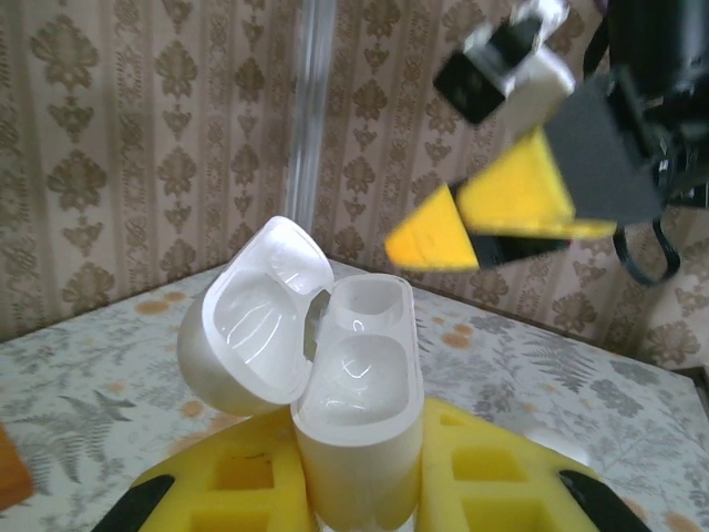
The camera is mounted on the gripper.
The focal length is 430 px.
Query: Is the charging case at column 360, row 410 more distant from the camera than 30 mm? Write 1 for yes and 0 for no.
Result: 1
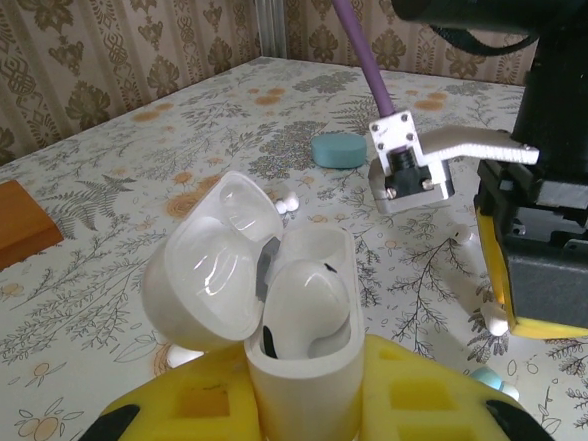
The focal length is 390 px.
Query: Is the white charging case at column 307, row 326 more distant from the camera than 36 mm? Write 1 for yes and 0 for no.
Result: 1
